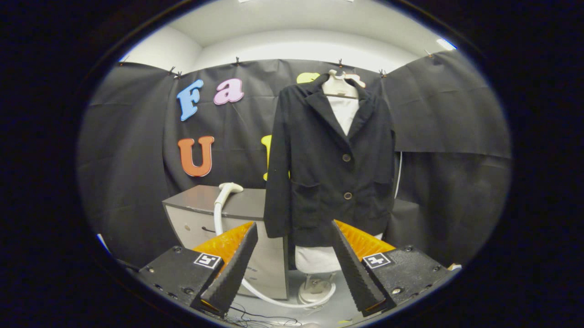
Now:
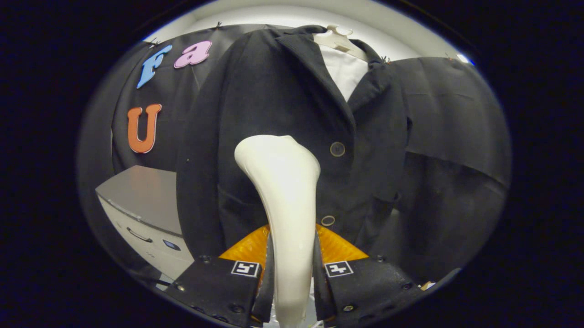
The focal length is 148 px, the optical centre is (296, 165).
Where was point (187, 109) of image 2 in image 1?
[238, 142]
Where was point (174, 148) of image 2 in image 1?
[231, 173]
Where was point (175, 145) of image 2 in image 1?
[232, 170]
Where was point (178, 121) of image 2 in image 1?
[232, 151]
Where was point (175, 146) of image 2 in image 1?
[232, 171]
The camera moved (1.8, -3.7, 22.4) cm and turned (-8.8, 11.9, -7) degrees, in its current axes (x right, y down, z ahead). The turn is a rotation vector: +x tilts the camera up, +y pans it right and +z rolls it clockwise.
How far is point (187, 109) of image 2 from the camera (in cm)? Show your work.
Same point in image 1: (238, 142)
Lens distortion: too large to triangulate
Depth: about 47.6 cm
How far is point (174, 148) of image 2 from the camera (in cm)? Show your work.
Same point in image 1: (231, 173)
Lens distortion: too large to triangulate
Depth: about 50.0 cm
